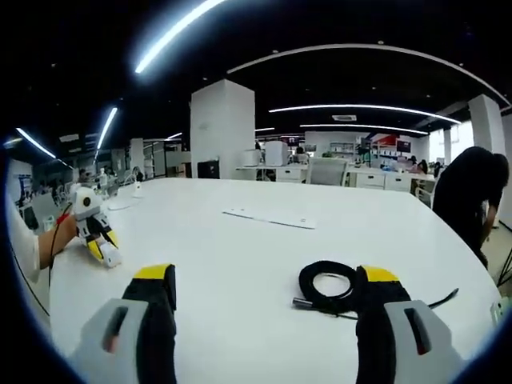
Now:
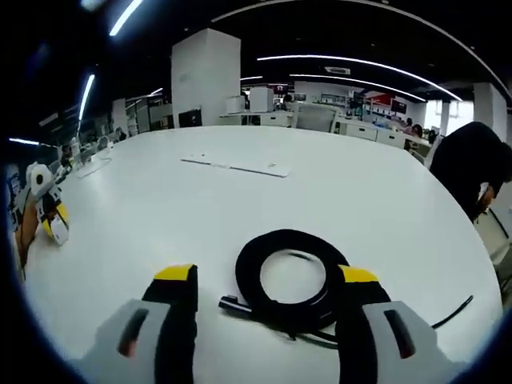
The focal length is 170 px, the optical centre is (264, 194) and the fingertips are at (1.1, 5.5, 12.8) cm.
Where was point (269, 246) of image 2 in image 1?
[314, 270]
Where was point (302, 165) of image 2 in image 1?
[324, 218]
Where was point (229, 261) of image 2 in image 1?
[290, 282]
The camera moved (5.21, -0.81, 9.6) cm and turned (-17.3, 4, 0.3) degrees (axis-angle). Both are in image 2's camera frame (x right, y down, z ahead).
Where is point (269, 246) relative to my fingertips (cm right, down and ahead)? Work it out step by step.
In image 1: (314, 270)
Lens distortion: too large to triangulate
Depth: about 14.4 cm
Right of the camera: about 0.4 cm
Down from the camera: about 4.6 cm
Offset = (right, down, depth) - fingertips = (0.4, 4.6, 14.4) - (1.1, 5.5, 12.8) = (-0.7, -0.9, 1.6) cm
Would closing now pinch that exact spot? no
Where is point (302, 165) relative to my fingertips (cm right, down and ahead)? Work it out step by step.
In image 1: (324, 218)
Lens distortion: too large to triangulate
Depth: about 35.0 cm
Right of the camera: about 8.1 cm
Down from the camera: about -6.2 cm
Offset = (right, down, depth) - fingertips = (8.1, -6.2, 35.0) - (1.1, 5.5, 12.8) = (7.0, -11.7, 22.2) cm
Would closing now pinch that exact spot? no
